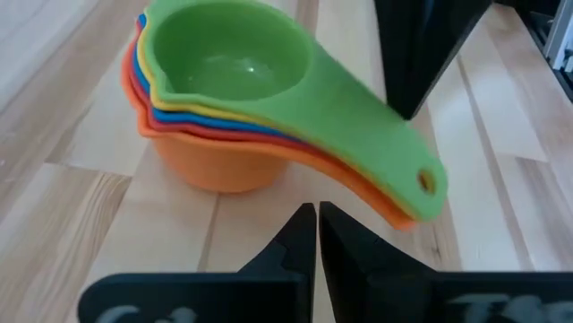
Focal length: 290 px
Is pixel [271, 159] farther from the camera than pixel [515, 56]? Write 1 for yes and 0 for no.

0

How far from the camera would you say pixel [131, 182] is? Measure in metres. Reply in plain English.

Looking through the camera, pixel [131, 182] is about 0.146 m away.

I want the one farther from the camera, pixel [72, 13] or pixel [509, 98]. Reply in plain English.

In this photo, of pixel [72, 13] and pixel [509, 98], the more distant one is pixel [509, 98].

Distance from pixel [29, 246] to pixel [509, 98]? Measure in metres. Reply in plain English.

Pixel [509, 98] and pixel [29, 246] are 0.332 m apart.

